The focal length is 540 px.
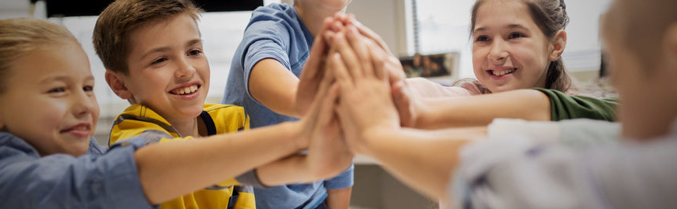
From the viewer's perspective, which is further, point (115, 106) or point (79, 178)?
point (115, 106)

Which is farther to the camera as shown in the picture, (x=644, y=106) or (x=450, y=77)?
(x=450, y=77)

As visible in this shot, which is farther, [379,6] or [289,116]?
[379,6]

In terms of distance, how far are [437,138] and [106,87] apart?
101 cm

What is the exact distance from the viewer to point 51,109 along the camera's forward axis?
573 mm

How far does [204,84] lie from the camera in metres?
0.81

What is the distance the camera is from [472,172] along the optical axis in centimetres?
37

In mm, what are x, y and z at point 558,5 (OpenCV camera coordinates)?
(386, -174, 948)

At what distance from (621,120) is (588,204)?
10cm

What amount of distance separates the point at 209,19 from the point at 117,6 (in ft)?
2.34

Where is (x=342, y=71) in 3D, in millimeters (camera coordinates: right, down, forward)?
(5, -38, 635)

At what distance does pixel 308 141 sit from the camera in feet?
2.01

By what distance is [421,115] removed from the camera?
69 cm

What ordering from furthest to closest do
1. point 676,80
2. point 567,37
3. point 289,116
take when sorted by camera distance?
point 567,37 → point 289,116 → point 676,80

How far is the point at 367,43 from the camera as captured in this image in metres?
0.69

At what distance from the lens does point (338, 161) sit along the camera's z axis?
626mm

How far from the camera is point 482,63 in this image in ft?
2.98

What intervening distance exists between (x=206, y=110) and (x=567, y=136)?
56cm

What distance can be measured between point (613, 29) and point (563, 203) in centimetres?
14

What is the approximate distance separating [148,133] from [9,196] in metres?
0.20

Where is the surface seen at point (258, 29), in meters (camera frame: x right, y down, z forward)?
(-0.13, -0.12, 0.89)

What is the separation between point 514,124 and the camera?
0.55 m

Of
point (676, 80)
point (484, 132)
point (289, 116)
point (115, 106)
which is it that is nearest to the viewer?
point (676, 80)
